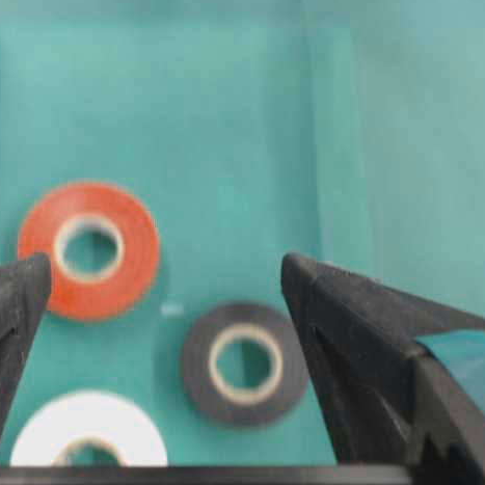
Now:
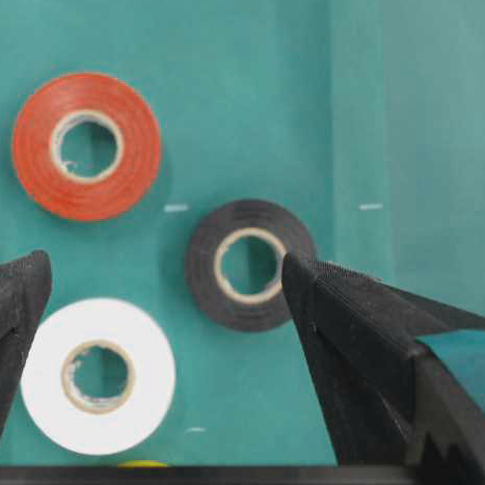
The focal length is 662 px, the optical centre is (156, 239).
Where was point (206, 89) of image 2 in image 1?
[201, 201]
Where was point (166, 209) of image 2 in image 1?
[163, 311]
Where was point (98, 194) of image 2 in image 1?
[97, 292]
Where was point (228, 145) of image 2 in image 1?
[222, 252]
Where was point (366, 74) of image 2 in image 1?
[348, 191]
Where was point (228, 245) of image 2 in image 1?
[223, 344]
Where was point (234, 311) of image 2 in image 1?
[228, 410]
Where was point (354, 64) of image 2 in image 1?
[337, 182]
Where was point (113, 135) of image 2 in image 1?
[114, 238]
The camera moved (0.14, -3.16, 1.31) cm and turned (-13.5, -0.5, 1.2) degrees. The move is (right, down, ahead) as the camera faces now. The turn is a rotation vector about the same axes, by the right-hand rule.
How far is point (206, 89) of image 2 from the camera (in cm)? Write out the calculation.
Match in image 1: (201, 201)
Lens distortion: small
With the camera's turn undone = (201, 201) rotated by (13.5, 0.5, -1.2) degrees = (206, 38)
Shift in y = 38 - 89 = -51 px
Pixels from centre = 38 - 239 = -201 px
Depth = (focal length * move down - pixels from centre * move ahead) / shift = (662 * (-3.16) - (-201) * 1.31) / (-51) = (-2091.92 - (-263.31)) / (-51) = -1828.61 / (-51) = 35.9 cm
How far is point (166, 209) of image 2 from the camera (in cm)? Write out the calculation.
Match in image 1: (163, 311)
Lens distortion: small
With the camera's turn undone = (163, 311) rotated by (13.5, 0.5, -1.2) degrees = (169, 154)
Shift in y = 154 - 209 = -55 px
Pixels from centre = 154 - 239 = -85 px
Depth = (focal length * move down - pixels from centre * move ahead) / shift = (662 * (-3.16) - (-85) * 1.31) / (-55) = (-2091.92 - (-111.35)) / (-55) = -1980.57 / (-55) = 36.0 cm
